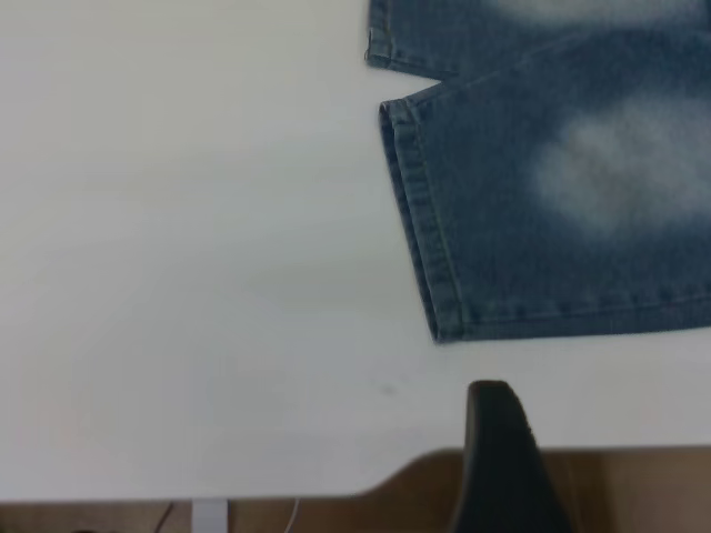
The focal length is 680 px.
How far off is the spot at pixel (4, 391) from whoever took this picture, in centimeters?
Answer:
41.3 cm
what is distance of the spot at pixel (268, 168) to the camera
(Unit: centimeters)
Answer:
46.1 cm
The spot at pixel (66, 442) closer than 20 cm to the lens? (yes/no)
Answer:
No
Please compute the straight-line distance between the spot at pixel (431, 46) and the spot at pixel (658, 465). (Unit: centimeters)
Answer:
31.0 cm
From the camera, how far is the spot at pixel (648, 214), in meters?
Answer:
0.422 m
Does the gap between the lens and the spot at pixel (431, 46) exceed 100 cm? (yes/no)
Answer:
No
